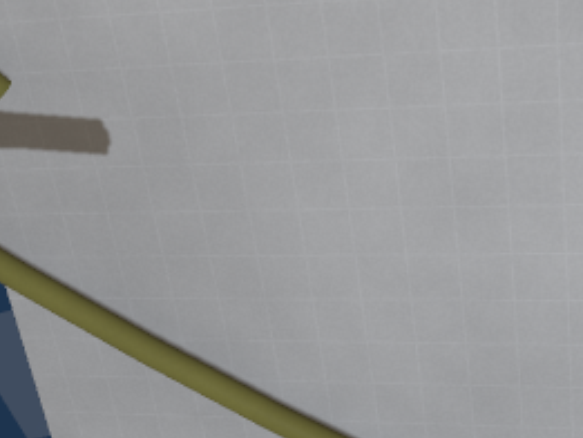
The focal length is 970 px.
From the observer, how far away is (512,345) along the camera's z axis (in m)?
0.197

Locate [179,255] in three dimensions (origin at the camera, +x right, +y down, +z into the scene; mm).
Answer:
(-23, 8, 209)

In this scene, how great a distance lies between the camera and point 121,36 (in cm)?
18.9

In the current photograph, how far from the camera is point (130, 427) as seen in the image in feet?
0.771

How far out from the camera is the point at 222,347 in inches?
8.54

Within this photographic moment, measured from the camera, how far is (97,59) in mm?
192

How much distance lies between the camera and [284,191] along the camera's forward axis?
19.5 centimetres

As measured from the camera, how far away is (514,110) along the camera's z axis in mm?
174

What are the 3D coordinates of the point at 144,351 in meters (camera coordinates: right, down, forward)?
(-0.032, 0.029, 0.215)

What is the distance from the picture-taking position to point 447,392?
0.678 ft

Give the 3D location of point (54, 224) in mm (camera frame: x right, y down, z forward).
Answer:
(-50, 1, 213)

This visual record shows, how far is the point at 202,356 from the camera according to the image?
22.0cm
